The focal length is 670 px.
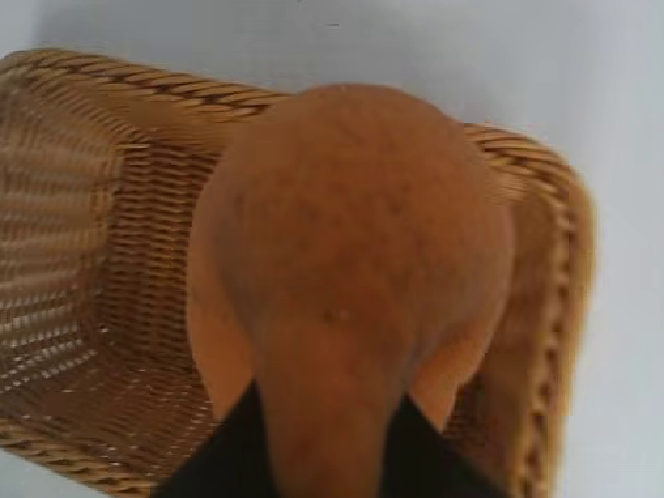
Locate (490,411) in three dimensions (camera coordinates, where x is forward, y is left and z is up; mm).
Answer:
(293, -68, -69)

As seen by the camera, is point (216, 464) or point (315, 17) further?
point (315, 17)

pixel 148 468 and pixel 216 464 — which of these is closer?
pixel 216 464

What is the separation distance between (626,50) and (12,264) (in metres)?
0.320

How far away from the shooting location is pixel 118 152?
385mm

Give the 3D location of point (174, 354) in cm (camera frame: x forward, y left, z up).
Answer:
(37.7, 8.8, -5.9)

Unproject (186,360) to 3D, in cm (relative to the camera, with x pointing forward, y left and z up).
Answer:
(37.6, 8.1, -6.2)

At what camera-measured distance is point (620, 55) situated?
0.319m

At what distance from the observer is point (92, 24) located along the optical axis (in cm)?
39.0

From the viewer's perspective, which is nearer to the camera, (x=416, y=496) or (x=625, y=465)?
(x=416, y=496)

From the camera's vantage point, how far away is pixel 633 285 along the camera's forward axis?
321 millimetres

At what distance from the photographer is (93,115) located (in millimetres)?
352

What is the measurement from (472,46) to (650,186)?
108 mm

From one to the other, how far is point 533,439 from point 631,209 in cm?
13.3

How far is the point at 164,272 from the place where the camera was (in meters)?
0.379

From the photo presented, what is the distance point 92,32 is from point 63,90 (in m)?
0.087

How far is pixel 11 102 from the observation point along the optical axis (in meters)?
0.314

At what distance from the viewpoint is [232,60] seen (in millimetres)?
368

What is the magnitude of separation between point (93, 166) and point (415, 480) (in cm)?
34.4

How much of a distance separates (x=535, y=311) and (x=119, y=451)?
0.638 feet

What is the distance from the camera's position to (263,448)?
84 millimetres
